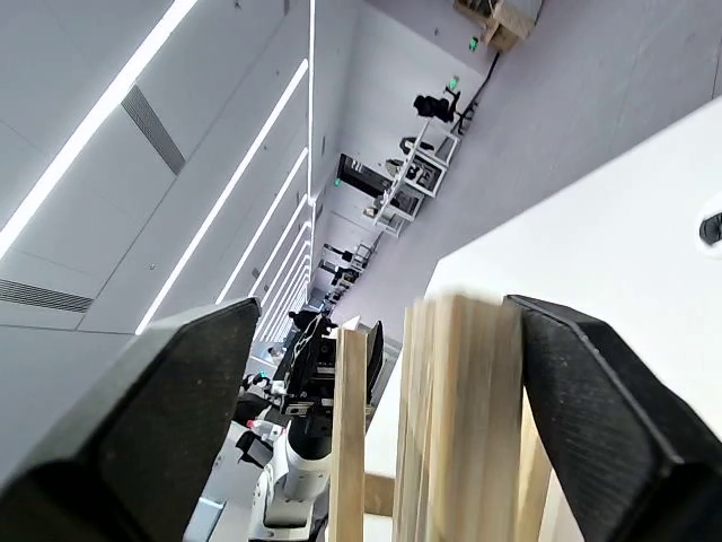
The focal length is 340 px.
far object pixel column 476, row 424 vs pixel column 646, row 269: Pixel column 646, row 269
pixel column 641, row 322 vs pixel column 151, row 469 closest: Pixel column 151, row 469
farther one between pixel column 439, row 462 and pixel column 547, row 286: Pixel column 547, row 286
